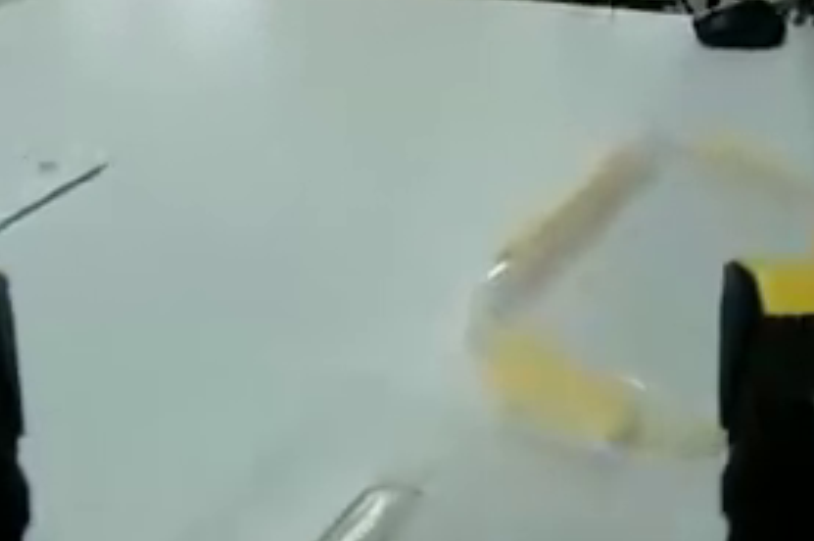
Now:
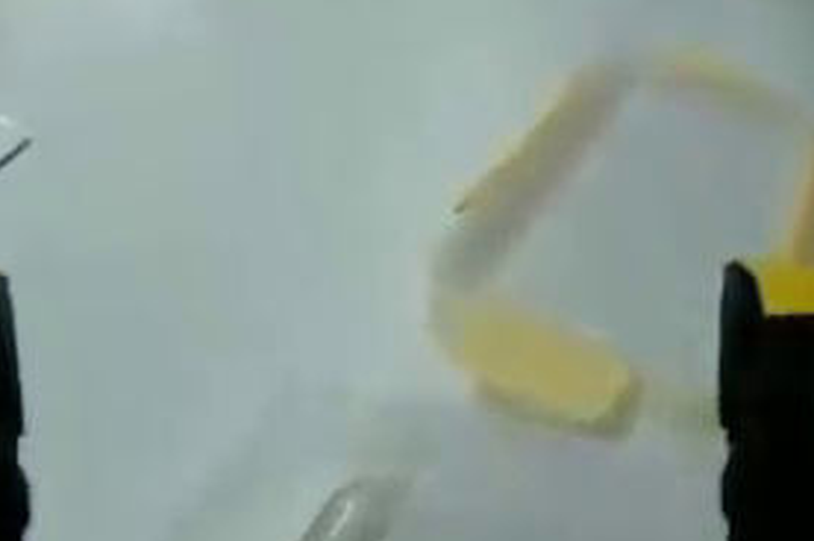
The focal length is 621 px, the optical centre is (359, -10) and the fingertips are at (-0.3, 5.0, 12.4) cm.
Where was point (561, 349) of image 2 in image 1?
[582, 382]
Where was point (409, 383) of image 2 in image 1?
[438, 404]
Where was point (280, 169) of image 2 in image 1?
[339, 212]
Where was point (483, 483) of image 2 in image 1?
[499, 494]
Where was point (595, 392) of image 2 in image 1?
[611, 421]
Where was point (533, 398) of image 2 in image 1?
[554, 423]
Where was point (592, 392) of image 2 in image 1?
[609, 421]
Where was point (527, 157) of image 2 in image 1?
[565, 217]
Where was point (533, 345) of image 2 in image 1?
[556, 378]
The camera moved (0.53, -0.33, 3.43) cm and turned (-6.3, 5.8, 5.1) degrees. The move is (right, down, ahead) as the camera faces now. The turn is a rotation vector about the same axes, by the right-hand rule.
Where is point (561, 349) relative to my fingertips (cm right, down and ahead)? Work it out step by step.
Match in image 1: (582, 382)
Lens distortion: too large to triangulate
Depth ~ 18.2 cm
Right of the camera ~ 7.0 cm
Down from the camera ~ 12.5 cm
From the fingertips = (right, down, depth) - fingertips = (7.0, 12.5, 18.2) - (-0.3, 5.0, 12.4) = (7.3, 7.5, 5.8) cm
Between the fingers? no
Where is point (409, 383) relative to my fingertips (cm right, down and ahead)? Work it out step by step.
Match in image 1: (438, 404)
Lens distortion: too large to triangulate
Depth ~ 19.3 cm
Right of the camera ~ 1.8 cm
Down from the camera ~ 14.4 cm
From the fingertips = (right, down, depth) - fingertips = (1.8, 14.4, 19.3) - (-0.3, 5.0, 12.4) = (2.1, 9.4, 6.9) cm
Between the fingers? no
